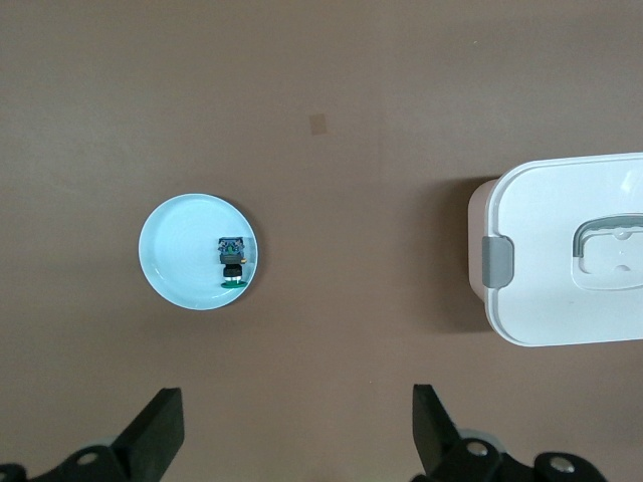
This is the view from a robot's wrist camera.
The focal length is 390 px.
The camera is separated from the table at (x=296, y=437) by 26.7 inches.
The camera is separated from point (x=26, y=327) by 25.2 inches.
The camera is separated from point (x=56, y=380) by 25.8 inches.
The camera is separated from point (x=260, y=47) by 22.7 inches.
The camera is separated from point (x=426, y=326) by 25.6 inches.
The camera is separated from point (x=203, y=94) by 23.0 inches.
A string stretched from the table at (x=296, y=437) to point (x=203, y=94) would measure 23.1 inches.
